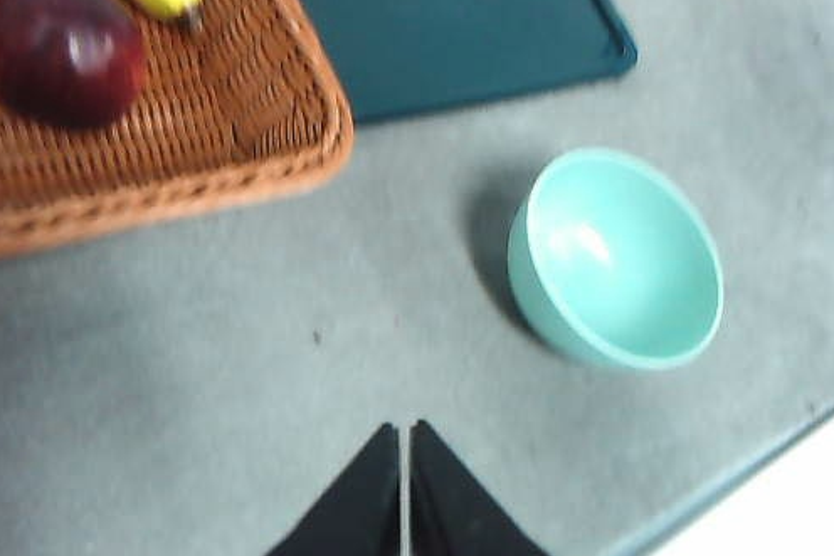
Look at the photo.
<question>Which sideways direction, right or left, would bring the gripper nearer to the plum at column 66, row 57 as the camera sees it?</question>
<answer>Left.</answer>
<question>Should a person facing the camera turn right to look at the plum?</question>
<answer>Yes.</answer>
